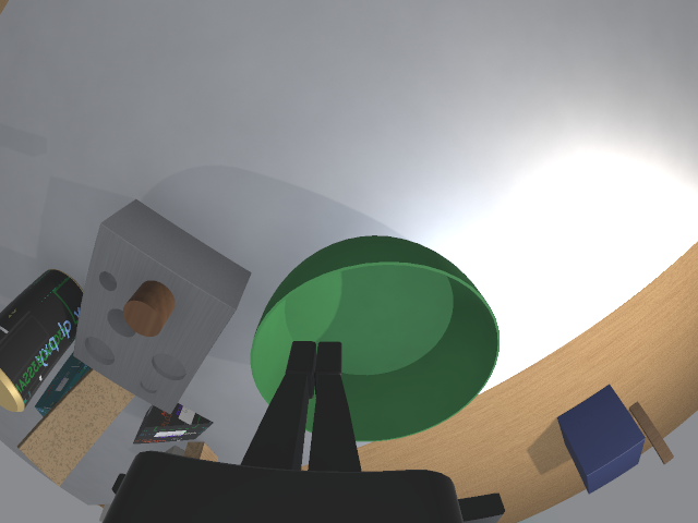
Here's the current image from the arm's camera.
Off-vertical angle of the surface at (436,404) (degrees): 5
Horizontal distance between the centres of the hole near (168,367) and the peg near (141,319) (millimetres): 64
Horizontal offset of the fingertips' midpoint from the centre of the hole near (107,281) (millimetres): 148
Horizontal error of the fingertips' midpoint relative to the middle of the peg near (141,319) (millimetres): 114
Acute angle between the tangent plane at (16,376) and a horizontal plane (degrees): 90
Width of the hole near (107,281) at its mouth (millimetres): 15
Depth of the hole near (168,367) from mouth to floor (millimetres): 4
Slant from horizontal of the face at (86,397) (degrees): 71
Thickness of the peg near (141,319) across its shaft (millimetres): 27
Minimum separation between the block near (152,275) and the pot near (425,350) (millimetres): 16
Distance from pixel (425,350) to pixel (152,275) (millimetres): 219
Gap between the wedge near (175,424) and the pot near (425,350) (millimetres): 150
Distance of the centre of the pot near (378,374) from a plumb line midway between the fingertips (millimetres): 81
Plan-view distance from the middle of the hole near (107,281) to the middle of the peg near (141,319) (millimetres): 39
